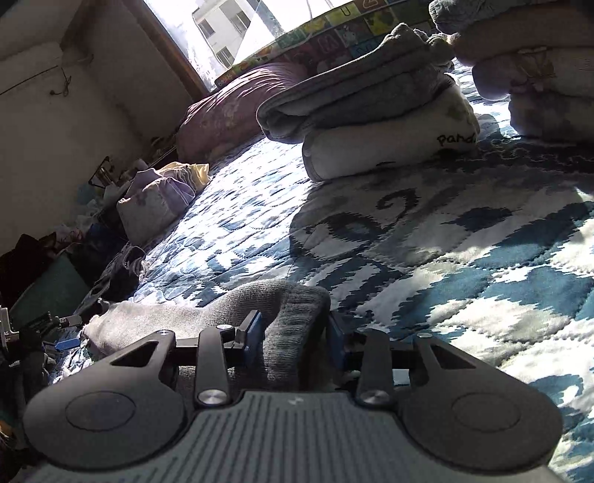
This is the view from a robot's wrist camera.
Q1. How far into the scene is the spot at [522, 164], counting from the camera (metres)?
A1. Roughly 0.16 m

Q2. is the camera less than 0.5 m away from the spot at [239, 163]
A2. No

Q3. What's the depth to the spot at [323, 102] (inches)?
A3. Roughly 11 in

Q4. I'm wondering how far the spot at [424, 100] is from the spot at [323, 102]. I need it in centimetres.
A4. Roughly 11 cm

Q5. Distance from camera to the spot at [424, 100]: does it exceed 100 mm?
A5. Yes

